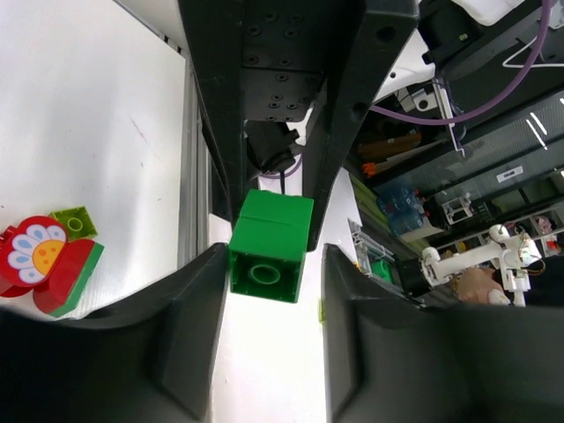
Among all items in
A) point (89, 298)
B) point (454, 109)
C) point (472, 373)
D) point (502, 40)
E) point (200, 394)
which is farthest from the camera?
point (454, 109)

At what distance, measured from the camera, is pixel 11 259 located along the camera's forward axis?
0.257m

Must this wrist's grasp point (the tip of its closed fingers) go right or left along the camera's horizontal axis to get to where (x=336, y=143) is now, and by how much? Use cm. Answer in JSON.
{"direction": "right", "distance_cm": 3.1}

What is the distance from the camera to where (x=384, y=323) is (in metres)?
0.064

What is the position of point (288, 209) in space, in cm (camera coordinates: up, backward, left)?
(0.2, -16.2, -0.3)

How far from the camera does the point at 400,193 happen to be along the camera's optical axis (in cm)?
430.0

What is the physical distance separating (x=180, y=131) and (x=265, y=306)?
0.296 metres

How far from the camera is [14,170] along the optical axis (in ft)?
1.032

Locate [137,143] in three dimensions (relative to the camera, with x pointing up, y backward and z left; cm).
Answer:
(9.4, -45.2, 18.9)

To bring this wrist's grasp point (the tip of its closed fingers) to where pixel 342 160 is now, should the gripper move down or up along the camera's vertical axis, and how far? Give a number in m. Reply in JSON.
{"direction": "up", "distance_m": 0.042}

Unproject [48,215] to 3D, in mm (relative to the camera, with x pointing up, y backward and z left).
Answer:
(-1, -308, 210)

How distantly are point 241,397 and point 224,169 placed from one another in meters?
0.347

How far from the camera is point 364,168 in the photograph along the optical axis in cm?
448.8

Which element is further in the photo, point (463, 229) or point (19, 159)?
point (463, 229)

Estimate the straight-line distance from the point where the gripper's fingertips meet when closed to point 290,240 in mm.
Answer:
11

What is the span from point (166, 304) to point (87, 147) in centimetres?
37.4

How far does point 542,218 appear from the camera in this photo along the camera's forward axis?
425.3cm

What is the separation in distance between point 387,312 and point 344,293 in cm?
1.6

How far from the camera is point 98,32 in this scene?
18.79 inches

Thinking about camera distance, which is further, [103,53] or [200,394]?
[103,53]

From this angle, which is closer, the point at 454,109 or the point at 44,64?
the point at 44,64

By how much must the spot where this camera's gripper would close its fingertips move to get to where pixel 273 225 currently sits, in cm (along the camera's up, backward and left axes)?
(1.2, -0.5, -0.2)

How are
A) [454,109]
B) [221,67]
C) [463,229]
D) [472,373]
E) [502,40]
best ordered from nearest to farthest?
[472,373]
[221,67]
[502,40]
[454,109]
[463,229]

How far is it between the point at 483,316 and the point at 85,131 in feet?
1.473

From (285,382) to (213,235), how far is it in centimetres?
23.0

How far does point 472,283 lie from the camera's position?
903mm

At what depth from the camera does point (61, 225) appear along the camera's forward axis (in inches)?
11.70
